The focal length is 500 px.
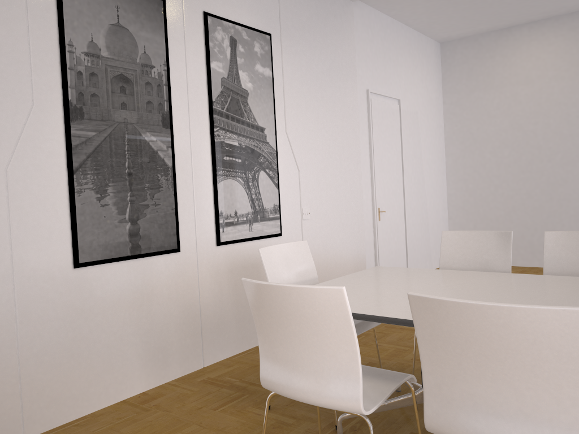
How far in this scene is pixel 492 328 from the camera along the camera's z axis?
1.37 meters

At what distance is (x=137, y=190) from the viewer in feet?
10.7

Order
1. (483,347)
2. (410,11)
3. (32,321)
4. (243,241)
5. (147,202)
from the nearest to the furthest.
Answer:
(483,347), (32,321), (147,202), (243,241), (410,11)

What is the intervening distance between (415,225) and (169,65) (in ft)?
14.9

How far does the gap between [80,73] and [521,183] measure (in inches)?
250

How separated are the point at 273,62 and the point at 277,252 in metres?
2.05

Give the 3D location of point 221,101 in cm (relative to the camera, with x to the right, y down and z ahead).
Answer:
(-52, -82, 389)

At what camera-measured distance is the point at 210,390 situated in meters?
3.26

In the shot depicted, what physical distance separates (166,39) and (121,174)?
3.39 feet

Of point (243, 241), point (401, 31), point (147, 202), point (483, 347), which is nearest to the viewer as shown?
point (483, 347)

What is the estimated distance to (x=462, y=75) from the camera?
305 inches

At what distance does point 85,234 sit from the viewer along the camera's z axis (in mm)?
2982

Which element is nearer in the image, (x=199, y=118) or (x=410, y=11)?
(x=199, y=118)

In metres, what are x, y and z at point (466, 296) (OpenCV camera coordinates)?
(0.83, 0.42, 2.34)

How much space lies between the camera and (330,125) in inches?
201

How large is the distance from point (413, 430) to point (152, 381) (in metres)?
1.73

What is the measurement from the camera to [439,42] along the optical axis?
7.86 m

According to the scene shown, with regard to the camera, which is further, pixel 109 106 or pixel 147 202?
pixel 147 202

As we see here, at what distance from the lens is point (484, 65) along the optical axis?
7.53 meters

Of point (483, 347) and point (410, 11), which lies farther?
point (410, 11)

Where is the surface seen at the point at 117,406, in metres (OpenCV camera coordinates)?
(-1.06, 1.23, 3.07)

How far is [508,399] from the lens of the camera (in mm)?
1413

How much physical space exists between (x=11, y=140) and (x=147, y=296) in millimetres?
1271
